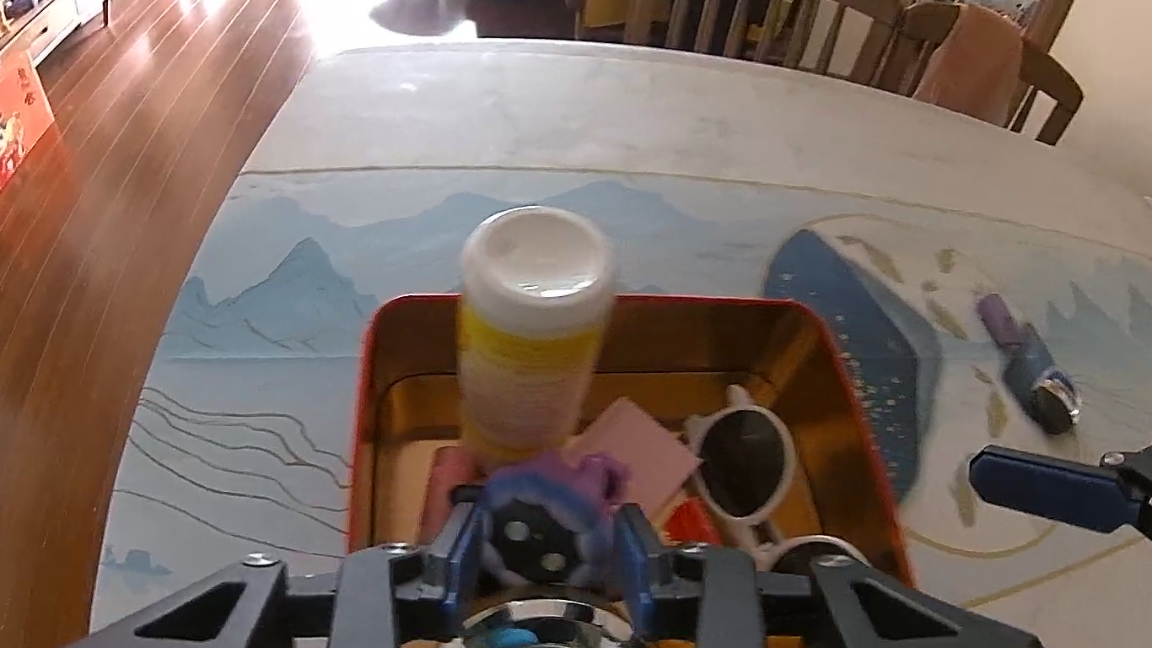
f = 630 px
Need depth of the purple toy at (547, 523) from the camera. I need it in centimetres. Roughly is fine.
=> 19 cm
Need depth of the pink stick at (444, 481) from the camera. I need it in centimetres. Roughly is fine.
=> 23 cm
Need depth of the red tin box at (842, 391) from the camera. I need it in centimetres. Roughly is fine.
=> 23 cm
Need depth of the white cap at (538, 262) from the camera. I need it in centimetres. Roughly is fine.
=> 17 cm
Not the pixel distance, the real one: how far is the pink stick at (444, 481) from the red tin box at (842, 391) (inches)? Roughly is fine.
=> 6 in
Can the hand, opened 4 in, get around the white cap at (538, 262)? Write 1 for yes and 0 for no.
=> 1
